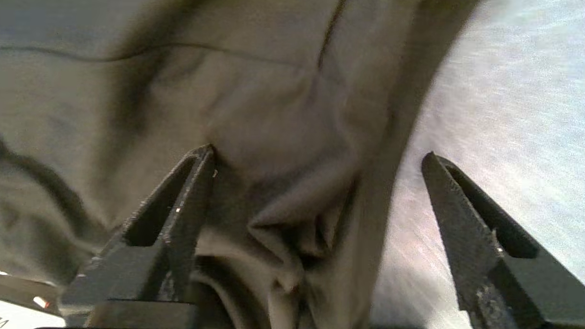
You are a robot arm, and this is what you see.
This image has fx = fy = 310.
**Question:** what is distance of the sheet at [521, 90] to the camera
No need to be exact.
**Answer:** Around 11 cm.

**Question:** For this image, determine the depth of the spot at [419, 183]. No need to be exact.
**Answer:** Around 10 cm.

**Question:** please estimate depth for the spot at [404, 316]
No need to be exact.
**Answer:** Around 15 cm.

**Question:** I want the one farther from the camera, the spot at [368, 263] or the spot at [394, 291].
**Answer:** The spot at [394, 291].

